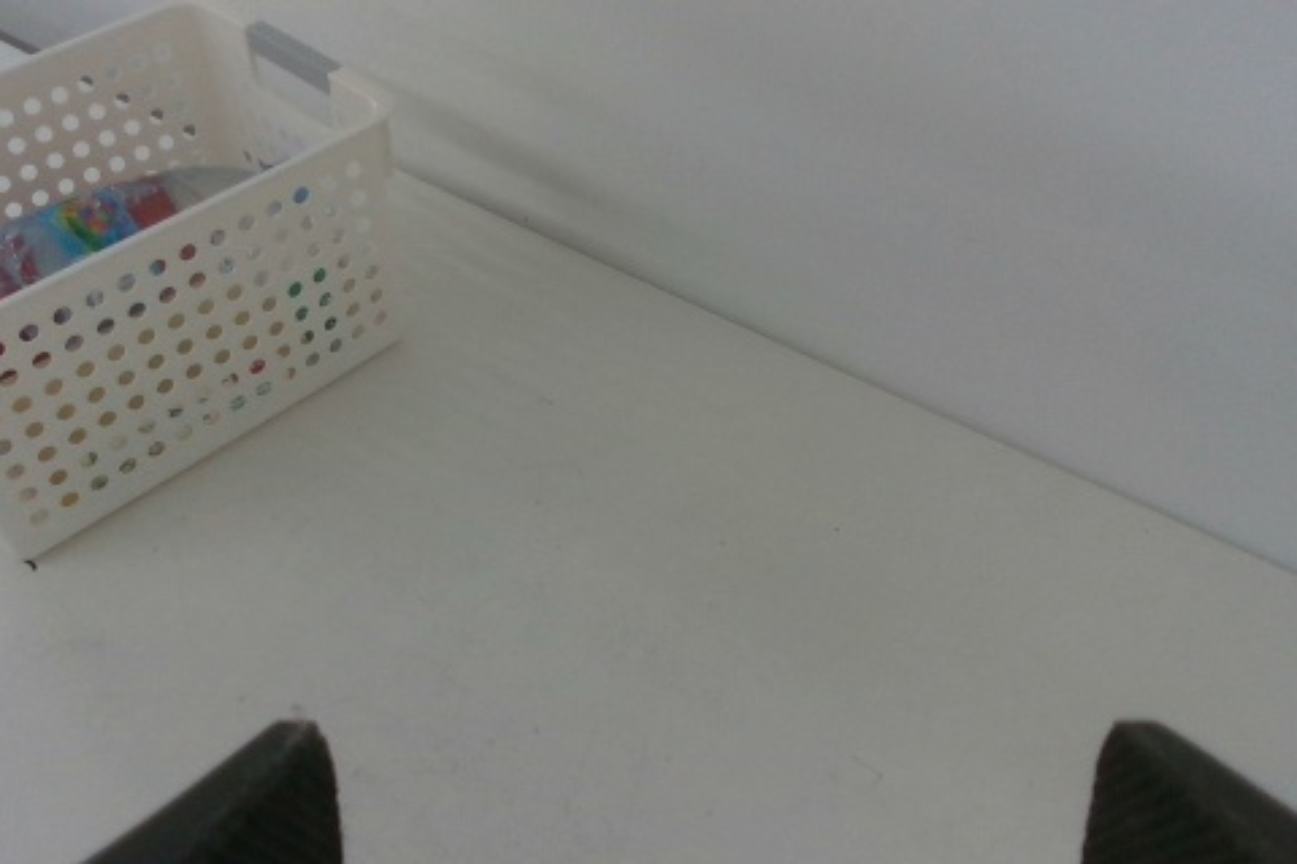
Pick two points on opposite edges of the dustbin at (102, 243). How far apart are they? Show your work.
Real size ≈ 22.0 cm
Opposite edges: (0, 74), (224, 445)
Size in the image = √((224 − 0)² + (445 − 74)²) = 433 px
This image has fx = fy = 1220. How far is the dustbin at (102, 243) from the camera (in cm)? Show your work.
Depth = focal length × real size ÷ size in the image = 1220 × 22.0 ÷ 433 = 62.0 cm
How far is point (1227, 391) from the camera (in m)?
0.551
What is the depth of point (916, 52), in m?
0.539
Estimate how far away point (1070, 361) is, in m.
0.593
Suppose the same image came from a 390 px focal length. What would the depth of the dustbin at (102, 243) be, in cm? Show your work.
Depth = focal length × real size ÷ size in the image = 390 × 22.0 ÷ 433 = 19.8 cm
